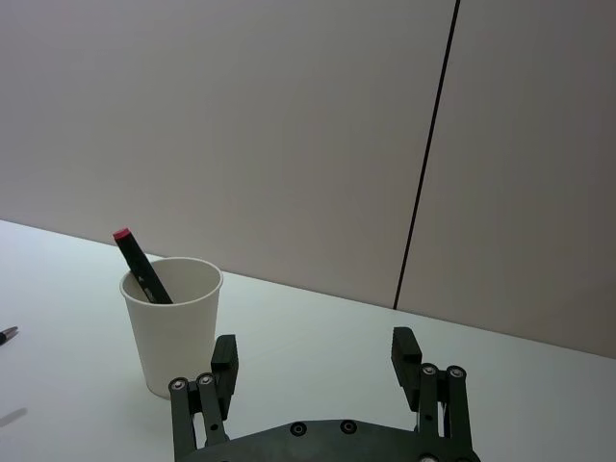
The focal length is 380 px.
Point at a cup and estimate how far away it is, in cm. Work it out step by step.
Location: (174, 328)
Edges: (135, 337), (216, 315)
Apparent span = √((216 - 135)² + (337 - 315)²) = 84 px
Actual span ≈ 7.0 cm
Depth = focal length · actual span / apparent span = 380 · 7.0 / 84 = 31.7 cm
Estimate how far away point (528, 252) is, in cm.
44.3
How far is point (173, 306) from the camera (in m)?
0.300
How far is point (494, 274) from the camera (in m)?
0.466
